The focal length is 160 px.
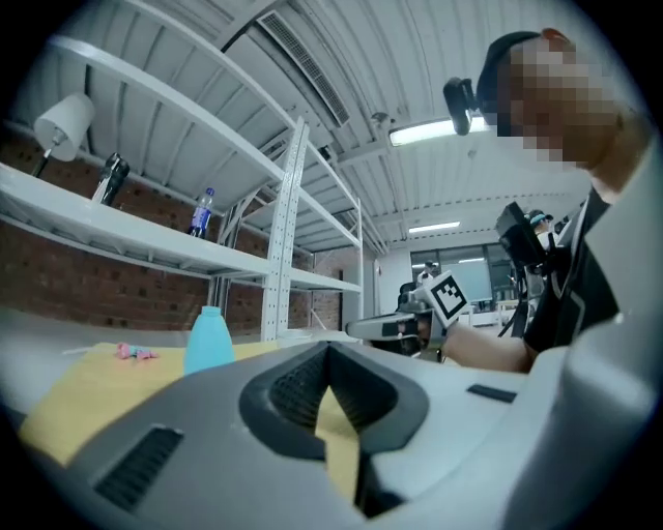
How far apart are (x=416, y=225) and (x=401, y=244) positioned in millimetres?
1155

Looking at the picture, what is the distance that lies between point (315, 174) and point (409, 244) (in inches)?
176.81

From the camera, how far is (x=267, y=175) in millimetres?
627

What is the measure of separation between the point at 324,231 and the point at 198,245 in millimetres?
942

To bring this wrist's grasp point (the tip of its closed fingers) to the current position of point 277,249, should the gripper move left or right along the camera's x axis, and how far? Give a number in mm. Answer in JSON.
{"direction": "left", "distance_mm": 215}

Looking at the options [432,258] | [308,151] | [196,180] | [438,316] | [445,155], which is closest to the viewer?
[438,316]

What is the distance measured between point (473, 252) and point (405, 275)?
90.68 inches

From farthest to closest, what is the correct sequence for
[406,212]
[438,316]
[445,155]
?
[406,212], [445,155], [438,316]

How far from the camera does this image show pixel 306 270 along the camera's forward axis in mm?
1733

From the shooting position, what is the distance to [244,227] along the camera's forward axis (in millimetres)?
1055

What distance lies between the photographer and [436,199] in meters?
2.68

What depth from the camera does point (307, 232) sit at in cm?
122.6

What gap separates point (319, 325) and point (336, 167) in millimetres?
1955

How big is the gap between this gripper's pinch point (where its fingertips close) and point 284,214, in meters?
0.61

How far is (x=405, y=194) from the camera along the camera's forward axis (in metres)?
2.66

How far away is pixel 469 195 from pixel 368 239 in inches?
100.28

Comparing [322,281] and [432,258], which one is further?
[432,258]

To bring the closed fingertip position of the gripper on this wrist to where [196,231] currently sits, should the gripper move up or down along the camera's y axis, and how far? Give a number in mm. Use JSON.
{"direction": "up", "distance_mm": 164}

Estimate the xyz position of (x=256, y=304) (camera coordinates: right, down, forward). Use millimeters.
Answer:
(-593, 317, 1153)

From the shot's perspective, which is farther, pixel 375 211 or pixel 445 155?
pixel 375 211

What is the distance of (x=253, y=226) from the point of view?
3.629ft

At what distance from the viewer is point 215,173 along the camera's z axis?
0.58m

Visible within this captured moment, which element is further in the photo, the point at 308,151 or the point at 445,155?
the point at 445,155

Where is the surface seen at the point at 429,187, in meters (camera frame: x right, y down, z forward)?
(1.778, -1.403, 2.399)

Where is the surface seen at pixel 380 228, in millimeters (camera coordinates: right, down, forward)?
(1347, -1006, 4098)

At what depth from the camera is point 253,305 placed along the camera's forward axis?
1125mm

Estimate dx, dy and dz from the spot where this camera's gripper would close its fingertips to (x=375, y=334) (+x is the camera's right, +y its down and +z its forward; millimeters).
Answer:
(53, 44, 92)
